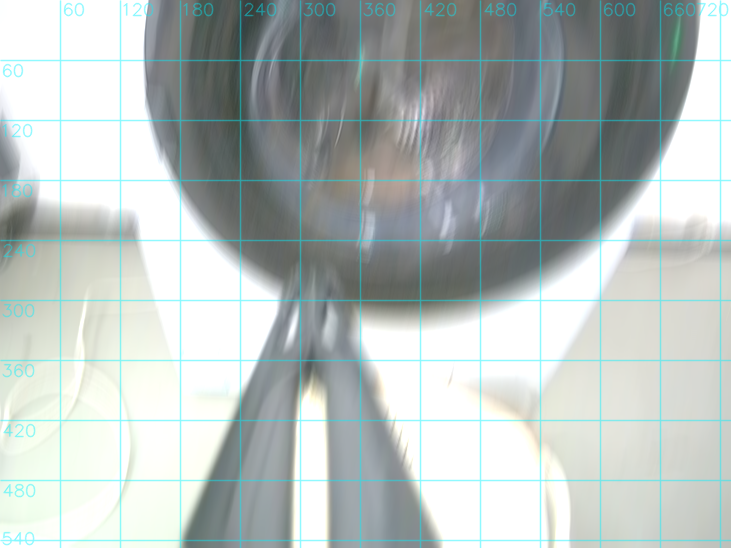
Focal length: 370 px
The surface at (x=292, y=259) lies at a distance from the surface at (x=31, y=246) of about 104 cm.
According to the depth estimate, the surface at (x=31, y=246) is 96 cm from the camera.
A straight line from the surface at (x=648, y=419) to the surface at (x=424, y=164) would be 62 cm long.
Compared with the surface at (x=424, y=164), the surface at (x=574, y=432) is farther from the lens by 21 cm.
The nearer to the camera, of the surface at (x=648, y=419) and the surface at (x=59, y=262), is the surface at (x=648, y=419).
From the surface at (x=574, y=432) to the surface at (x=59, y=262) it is 125 cm.
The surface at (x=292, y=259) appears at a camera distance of 45 cm.
